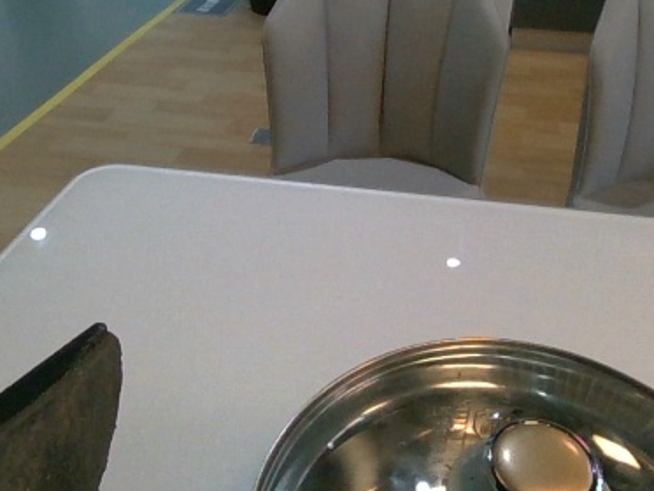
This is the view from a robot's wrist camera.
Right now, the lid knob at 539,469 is 19.2 centimetres from the gripper tips.
